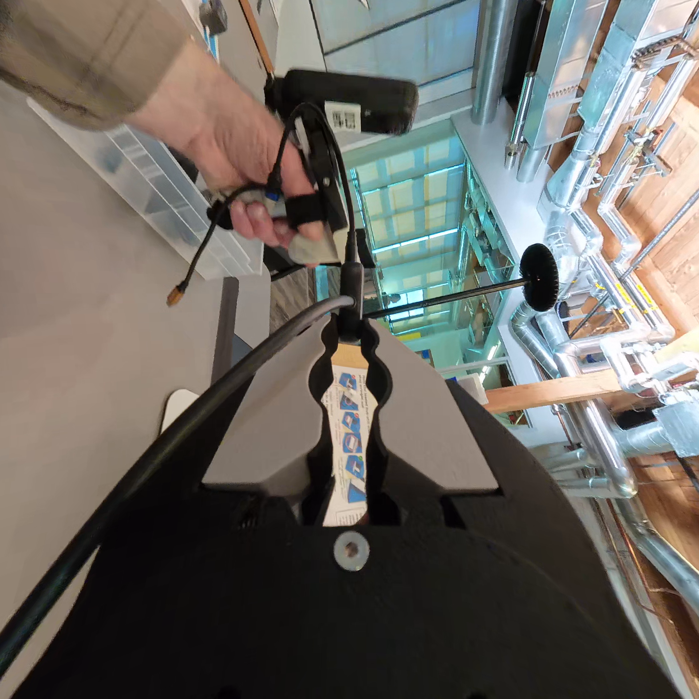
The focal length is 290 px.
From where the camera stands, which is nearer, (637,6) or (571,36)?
(637,6)

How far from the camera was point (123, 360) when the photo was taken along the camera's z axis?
0.333 meters

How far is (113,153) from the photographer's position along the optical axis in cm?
32.9

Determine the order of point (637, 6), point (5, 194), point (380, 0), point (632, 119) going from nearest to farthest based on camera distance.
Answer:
point (5, 194) < point (637, 6) < point (632, 119) < point (380, 0)

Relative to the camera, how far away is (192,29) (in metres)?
0.758

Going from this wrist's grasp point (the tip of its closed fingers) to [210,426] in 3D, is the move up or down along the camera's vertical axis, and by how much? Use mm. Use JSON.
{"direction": "down", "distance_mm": 35}

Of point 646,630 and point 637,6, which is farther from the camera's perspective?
point 646,630

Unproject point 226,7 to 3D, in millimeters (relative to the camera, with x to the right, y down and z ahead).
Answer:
(-431, -1195, 1026)

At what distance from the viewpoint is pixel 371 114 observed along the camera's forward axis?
0.249 m

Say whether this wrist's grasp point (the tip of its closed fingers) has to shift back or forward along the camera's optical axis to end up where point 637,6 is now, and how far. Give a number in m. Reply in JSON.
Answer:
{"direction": "forward", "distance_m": 1.647}

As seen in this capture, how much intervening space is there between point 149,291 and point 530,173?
4278 millimetres

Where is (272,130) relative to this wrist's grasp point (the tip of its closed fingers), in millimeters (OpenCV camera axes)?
(-61, -157, 77)

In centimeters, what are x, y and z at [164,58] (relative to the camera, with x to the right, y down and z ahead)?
(-12.4, -19.4, 19.6)

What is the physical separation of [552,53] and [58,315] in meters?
3.892

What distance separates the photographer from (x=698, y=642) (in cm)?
249.4

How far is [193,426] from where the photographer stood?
0.245ft

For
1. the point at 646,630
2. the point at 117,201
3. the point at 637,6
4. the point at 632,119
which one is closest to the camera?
the point at 117,201

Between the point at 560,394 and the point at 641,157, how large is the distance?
7.177ft

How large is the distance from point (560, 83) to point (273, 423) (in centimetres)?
394.0

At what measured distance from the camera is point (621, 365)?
2195 mm

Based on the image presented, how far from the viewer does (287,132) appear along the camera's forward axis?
0.231m

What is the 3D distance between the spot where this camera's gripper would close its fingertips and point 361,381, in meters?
0.297

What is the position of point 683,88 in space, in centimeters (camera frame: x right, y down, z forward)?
(211.7, -165.7, 186.1)

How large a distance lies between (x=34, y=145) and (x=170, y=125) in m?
0.188

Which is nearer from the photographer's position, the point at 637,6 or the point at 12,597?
the point at 12,597

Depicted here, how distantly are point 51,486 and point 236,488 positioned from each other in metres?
0.305

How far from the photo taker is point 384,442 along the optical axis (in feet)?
0.240
